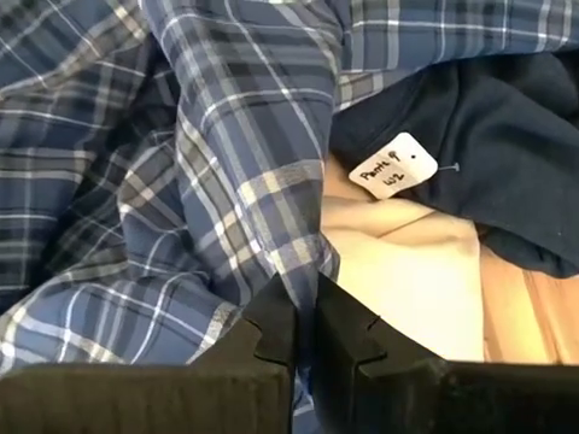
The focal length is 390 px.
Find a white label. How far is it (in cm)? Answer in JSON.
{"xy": [401, 166], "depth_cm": 24.8}
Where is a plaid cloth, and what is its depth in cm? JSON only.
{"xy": [103, 128], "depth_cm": 23.4}
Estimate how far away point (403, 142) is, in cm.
23.8
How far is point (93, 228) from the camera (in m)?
0.24
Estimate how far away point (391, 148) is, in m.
0.24
